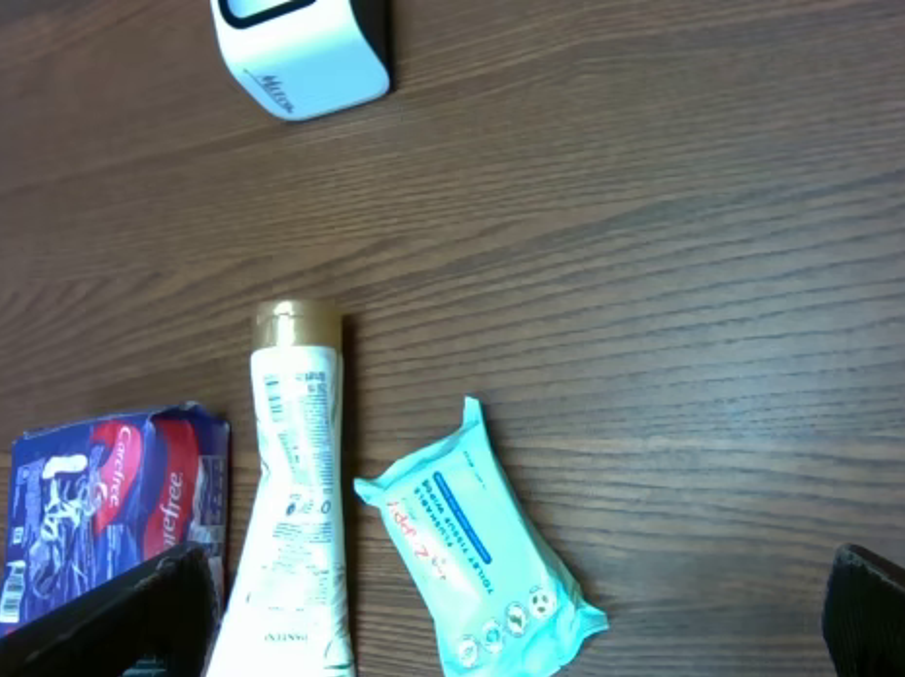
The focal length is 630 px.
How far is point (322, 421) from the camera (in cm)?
32.1
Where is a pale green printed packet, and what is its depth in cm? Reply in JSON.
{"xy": [514, 615], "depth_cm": 27.9}
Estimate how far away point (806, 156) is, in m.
0.30
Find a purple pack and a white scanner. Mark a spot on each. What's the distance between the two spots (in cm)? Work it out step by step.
Purple pack: pixel (117, 495), depth ≈ 32.4 cm
White scanner: pixel (302, 47), depth ≈ 35.3 cm
Gap in the image plane ≈ 26.0 cm
Depth gap = 35.3 - 32.4 = 2.9 cm
Total distance = sqrt(gap in the image plane^2 + depth gap^2) = sqrt(26.0^2 + 2.9^2) = 26.2 cm
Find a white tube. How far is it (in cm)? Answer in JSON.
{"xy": [281, 660], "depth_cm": 30.9}
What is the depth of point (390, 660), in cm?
32.4
